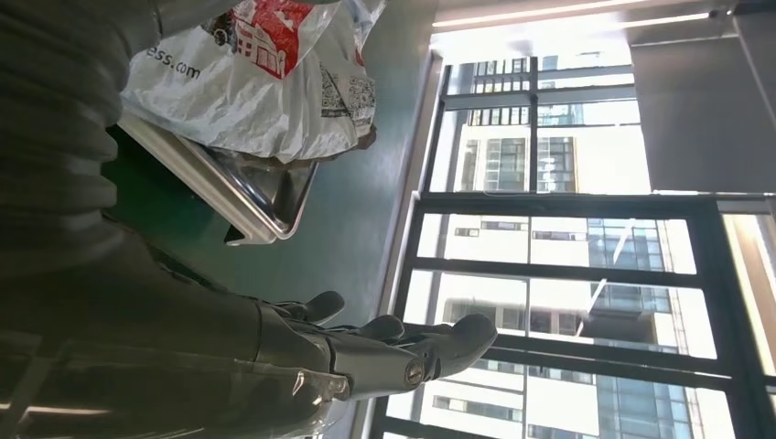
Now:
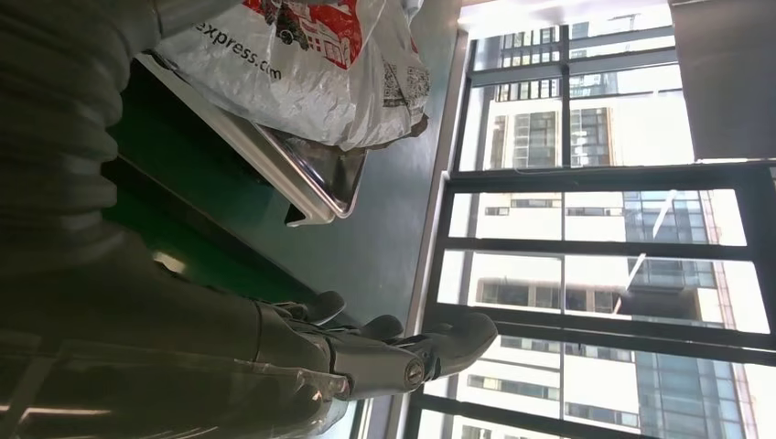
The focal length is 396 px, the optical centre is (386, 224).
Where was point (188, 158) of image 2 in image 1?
[116, 171]
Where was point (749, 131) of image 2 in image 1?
[699, 166]
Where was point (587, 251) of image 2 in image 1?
[551, 275]
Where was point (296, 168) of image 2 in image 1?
[229, 185]
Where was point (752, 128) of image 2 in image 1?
[702, 163]
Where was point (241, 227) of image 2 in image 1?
[175, 244]
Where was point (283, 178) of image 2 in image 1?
[217, 196]
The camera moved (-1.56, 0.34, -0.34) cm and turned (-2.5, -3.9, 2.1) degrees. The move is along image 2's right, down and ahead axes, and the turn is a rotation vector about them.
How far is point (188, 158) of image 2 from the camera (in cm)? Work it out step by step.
Match in image 1: (116, 171)
Lens distortion: small
Without the rotation = (116, 171) rotated by (2.5, 3.9, -2.1) degrees = (150, 165)
Shift in x = 150 - 188 = -38 px
Pixels from centre = 150 - 386 = -236 px
Depth = (focal length * move right - pixels from centre * move ahead) / shift = (396 * (-1.56) - (-236) * (-0.34)) / (-38) = (-617.76 - 80.24) / (-38) = -698 / (-38) = 18.4 cm
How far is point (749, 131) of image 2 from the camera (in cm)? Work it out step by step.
Match in image 1: (699, 166)
Lens distortion: small
Without the rotation = (699, 166) rotated by (2.5, 3.9, -2.1) degrees = (745, 131)
Shift in x = 745 - 749 = -4 px, too small to triangulate
Depth by eye ~ 176.8 cm
